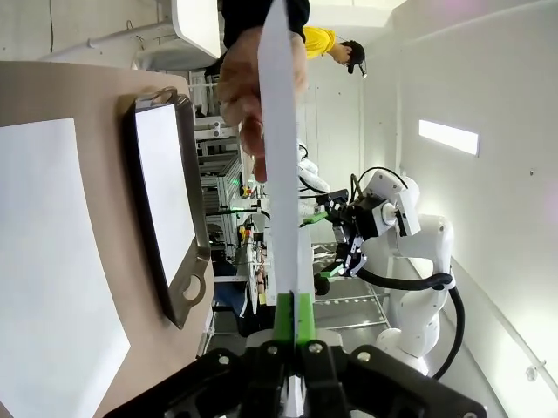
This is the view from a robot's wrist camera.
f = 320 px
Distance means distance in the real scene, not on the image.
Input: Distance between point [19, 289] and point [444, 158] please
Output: 3.21 meters
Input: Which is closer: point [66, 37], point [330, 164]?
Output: Point [66, 37]
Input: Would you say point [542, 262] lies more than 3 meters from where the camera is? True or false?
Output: False
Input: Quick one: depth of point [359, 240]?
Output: 0.56 meters
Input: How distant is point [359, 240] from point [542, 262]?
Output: 1.90 meters
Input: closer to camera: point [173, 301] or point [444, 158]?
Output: Point [173, 301]
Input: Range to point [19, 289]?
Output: 0.19 meters
